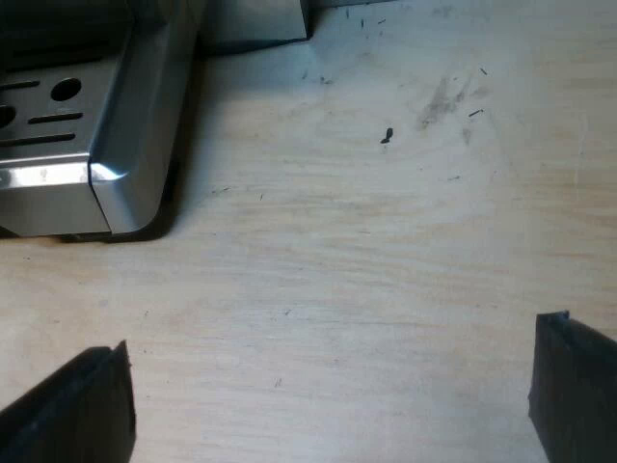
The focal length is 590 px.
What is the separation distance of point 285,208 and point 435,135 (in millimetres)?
102

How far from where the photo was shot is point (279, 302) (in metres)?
0.314

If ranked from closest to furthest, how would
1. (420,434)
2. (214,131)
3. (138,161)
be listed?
1. (420,434)
2. (138,161)
3. (214,131)

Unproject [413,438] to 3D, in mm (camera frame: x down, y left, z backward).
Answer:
(88, -43, -264)

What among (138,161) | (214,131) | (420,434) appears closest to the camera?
(420,434)

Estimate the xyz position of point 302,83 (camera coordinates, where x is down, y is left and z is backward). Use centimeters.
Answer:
(-10.9, 1.0, -40.4)

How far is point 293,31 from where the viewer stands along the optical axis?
0.421 meters

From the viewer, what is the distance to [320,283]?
316 millimetres

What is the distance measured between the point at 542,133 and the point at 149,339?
0.251 metres

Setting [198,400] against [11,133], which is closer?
[198,400]

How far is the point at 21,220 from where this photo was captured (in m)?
0.338

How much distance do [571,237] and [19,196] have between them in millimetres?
294

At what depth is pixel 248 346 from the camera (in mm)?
302

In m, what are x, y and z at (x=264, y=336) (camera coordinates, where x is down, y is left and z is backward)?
(0.049, 0.027, -0.304)

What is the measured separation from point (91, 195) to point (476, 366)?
0.215m

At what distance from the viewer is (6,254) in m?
0.362

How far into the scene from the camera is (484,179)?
0.336 metres

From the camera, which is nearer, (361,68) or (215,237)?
(215,237)

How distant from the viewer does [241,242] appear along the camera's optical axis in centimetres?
33.9

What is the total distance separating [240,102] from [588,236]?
0.769 ft

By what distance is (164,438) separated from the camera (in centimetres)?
28.3

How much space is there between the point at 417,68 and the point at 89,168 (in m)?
0.218

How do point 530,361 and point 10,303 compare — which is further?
point 10,303
